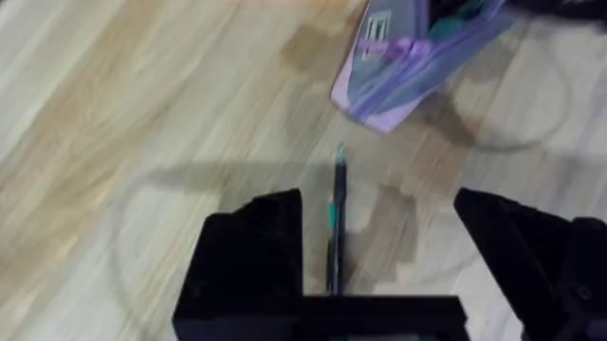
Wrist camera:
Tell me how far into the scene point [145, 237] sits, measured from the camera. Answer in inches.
12.0
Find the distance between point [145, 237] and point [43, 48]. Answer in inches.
7.8
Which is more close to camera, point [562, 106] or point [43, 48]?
point [43, 48]
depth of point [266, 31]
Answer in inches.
13.4
